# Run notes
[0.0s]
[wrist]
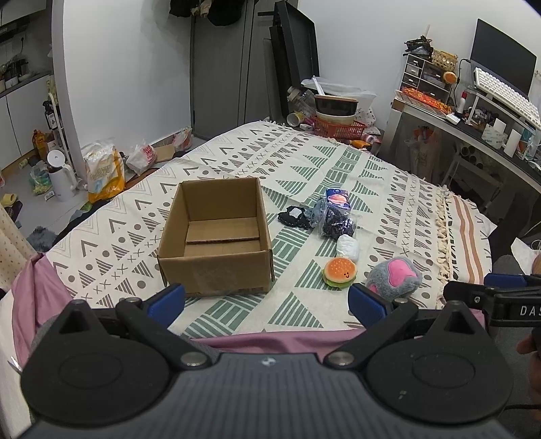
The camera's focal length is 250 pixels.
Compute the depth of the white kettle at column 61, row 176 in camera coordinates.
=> 1053 mm
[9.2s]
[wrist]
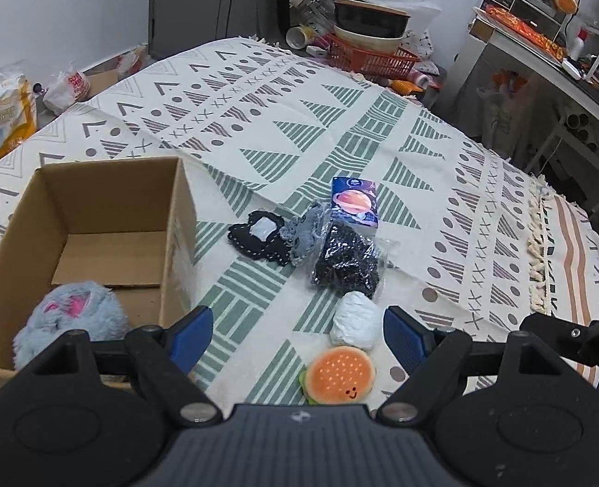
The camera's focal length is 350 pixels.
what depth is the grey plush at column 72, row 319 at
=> 207 mm
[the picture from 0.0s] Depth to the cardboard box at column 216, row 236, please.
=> 475 mm
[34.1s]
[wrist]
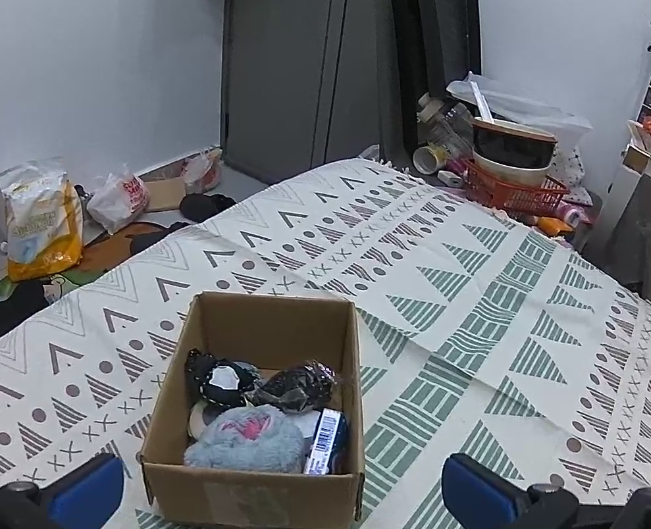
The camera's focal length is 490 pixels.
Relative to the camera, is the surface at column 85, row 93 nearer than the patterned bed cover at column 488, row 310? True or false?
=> false
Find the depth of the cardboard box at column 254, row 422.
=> 377 mm
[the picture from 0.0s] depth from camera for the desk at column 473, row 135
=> 585 mm
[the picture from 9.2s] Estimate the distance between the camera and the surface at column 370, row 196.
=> 378 mm
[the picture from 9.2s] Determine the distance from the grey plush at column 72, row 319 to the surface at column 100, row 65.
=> 1490 mm
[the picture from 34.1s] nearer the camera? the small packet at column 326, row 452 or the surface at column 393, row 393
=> the small packet at column 326, row 452
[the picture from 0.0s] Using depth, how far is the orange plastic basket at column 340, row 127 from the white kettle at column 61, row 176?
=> 1449 mm
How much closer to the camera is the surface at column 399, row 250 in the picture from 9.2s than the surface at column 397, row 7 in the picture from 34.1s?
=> 548 mm
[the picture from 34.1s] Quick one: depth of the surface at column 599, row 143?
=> 1071 mm
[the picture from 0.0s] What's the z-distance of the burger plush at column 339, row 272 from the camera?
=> 390 mm
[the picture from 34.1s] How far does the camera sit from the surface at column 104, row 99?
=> 1379 mm
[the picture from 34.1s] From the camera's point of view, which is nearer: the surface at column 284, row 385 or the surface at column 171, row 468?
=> the surface at column 171, row 468
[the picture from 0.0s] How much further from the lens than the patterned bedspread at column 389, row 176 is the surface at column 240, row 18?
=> 420 mm
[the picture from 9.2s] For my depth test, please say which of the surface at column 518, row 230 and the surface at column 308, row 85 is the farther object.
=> the surface at column 308, row 85
